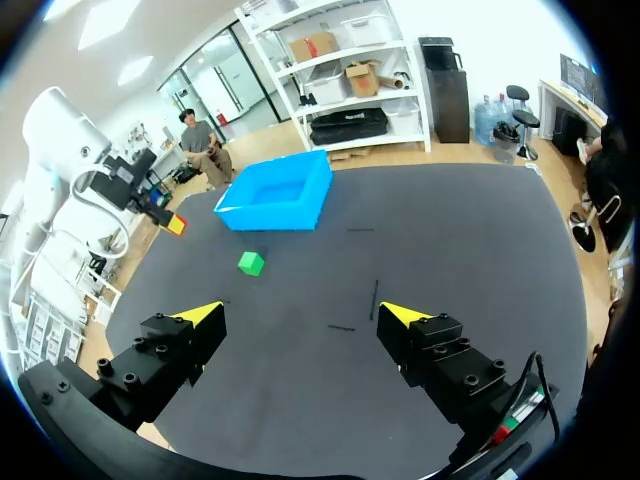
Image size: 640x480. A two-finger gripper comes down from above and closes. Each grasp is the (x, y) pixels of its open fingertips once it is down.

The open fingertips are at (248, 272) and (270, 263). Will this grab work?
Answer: No

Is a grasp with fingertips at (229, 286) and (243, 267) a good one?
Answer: No

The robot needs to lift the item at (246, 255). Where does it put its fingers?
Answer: [[236, 270], [271, 266]]

